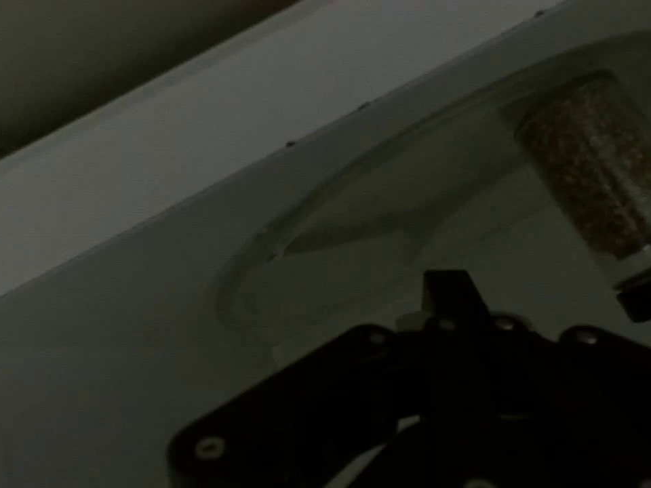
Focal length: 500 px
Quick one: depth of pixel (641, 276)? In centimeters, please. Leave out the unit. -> 18.0
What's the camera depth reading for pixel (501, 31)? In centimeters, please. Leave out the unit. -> 13.4
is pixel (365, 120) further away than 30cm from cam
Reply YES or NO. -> NO
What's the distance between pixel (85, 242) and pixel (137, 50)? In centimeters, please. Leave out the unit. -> 6.5
